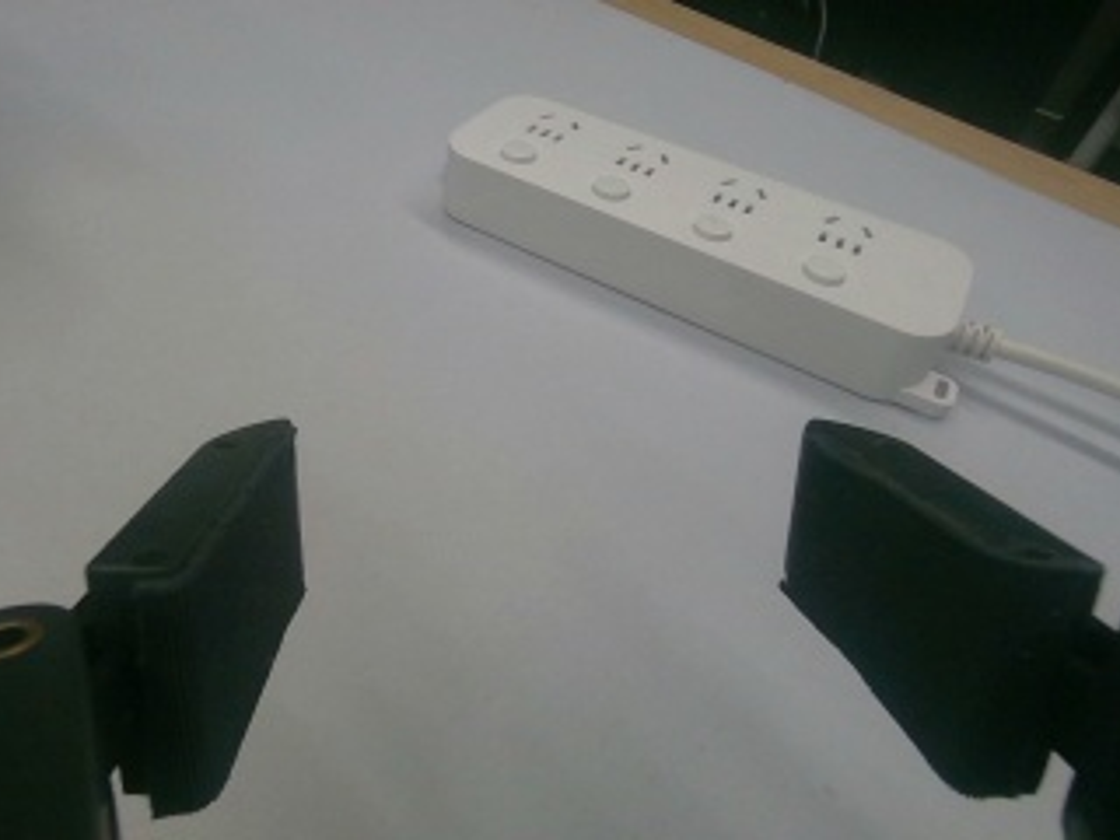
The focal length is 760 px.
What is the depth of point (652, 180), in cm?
29.8
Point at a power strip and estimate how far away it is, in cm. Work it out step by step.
Location: (820, 285)
Edge pixels: (453, 154), (950, 335)
Size in pixels = sqrt((950 - 453)^2 + (335 - 154)^2) = 529 px
Actual size ≈ 18.8 cm
Depth = focal length * actual size / size in pixels = 760 * 18.8 / 529 = 27.0 cm
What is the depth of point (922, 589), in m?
0.080
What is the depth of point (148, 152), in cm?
34.3
